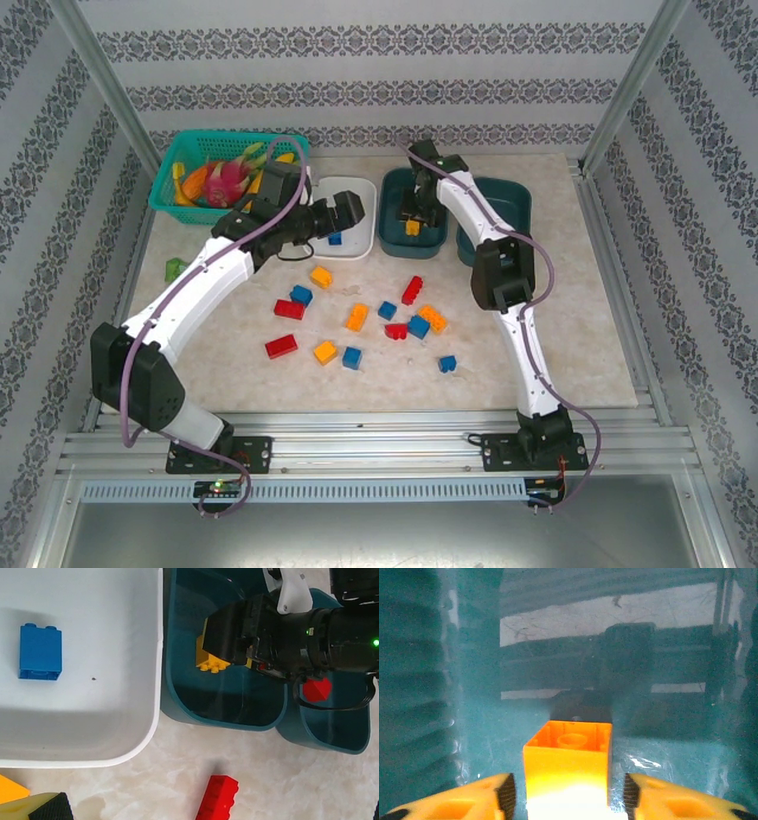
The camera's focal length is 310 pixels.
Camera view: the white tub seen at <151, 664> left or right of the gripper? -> Left
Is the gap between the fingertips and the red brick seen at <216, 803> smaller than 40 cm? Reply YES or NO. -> YES
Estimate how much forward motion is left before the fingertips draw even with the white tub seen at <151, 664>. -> 20.7 cm
